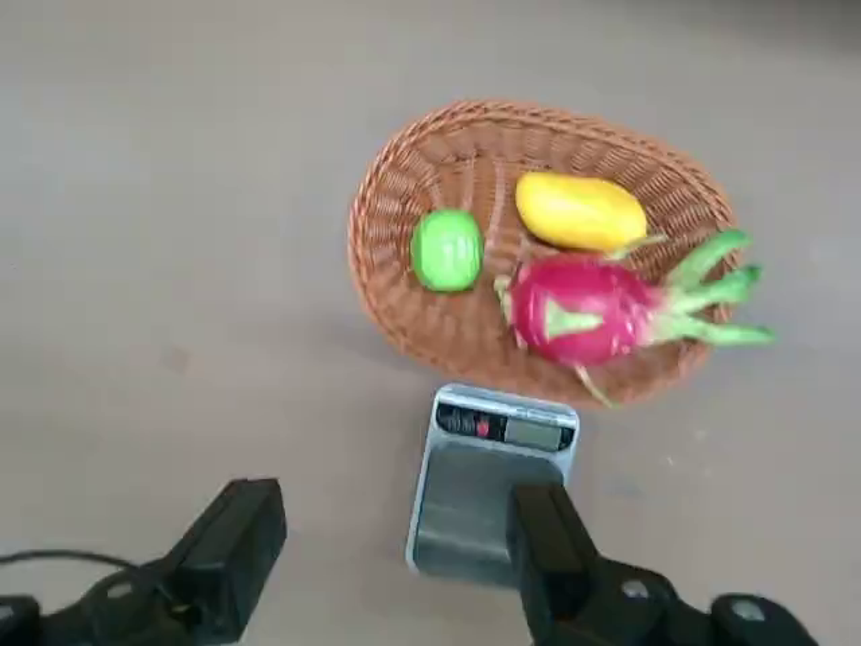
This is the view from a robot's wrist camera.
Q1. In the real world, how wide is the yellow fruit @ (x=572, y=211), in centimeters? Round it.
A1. The yellow fruit @ (x=572, y=211) is roughly 6 centimeters across.

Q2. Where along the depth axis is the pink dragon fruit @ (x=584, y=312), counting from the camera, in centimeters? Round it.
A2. From the viewpoint of this photo, the pink dragon fruit @ (x=584, y=312) is 40 centimeters away.

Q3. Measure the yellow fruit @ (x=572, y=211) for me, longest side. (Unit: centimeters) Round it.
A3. The span of the yellow fruit @ (x=572, y=211) along its longest direction is 11 centimeters.

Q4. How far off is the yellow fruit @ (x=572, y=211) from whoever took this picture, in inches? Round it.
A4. The yellow fruit @ (x=572, y=211) sits 18 inches from the camera.

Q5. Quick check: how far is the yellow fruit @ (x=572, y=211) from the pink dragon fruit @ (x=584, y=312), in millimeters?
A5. The distance of the yellow fruit @ (x=572, y=211) from the pink dragon fruit @ (x=584, y=312) is about 100 millimeters.

